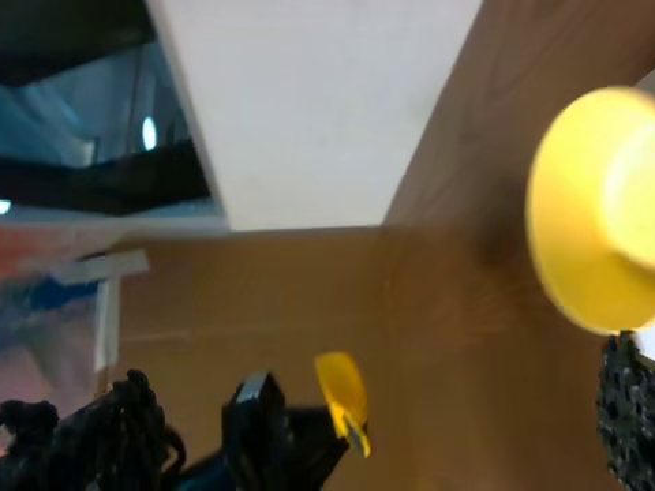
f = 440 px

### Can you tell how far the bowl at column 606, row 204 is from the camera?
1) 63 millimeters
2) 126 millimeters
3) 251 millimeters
3)

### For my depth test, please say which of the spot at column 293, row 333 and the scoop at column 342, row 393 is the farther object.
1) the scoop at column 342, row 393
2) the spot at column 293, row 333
2)

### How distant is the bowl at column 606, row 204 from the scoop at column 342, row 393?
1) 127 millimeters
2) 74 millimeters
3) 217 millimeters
3)

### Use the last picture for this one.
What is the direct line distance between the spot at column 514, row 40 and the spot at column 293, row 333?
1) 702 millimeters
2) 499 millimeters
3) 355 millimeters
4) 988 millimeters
1)

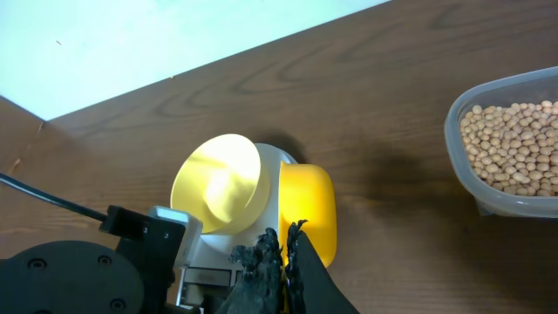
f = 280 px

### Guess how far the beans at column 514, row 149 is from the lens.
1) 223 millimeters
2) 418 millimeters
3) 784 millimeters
1)

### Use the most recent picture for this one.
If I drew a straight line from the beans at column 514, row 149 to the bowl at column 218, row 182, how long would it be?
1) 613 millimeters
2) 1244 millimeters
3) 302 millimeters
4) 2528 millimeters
3)

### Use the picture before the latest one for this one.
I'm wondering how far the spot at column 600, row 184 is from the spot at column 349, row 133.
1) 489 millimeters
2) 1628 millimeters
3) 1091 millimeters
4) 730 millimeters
1)

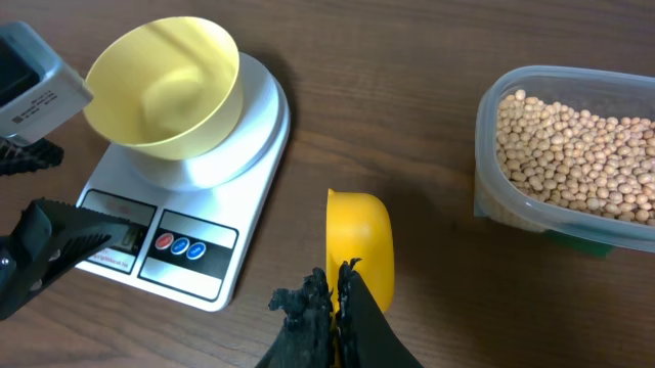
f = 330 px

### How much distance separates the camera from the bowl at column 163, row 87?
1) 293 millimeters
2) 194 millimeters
1)

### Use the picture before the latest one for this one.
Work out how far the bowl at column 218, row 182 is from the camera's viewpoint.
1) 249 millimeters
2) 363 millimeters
2)

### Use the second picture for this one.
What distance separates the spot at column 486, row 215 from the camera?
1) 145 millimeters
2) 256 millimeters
2)

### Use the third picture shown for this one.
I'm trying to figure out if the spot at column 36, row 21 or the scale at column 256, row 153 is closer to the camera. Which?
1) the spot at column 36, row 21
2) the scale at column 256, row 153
2)

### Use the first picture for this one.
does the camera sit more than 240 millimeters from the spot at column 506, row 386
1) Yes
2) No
1)

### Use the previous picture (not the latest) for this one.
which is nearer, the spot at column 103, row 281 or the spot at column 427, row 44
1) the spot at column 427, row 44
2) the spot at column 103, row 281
2)

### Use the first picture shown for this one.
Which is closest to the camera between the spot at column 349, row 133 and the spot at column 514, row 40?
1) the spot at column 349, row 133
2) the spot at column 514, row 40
2)

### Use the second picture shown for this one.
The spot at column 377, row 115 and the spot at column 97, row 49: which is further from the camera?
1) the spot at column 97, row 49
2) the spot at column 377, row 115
1)

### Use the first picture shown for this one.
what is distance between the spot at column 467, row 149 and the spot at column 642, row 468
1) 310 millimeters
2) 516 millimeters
2)

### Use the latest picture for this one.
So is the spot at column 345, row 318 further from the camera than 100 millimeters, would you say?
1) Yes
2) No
2)

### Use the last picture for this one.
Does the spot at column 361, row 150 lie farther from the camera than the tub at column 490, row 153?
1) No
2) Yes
2)

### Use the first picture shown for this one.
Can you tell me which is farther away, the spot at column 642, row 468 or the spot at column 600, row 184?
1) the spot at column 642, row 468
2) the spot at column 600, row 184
2)

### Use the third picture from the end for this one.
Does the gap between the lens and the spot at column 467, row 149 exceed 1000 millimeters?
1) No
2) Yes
1)

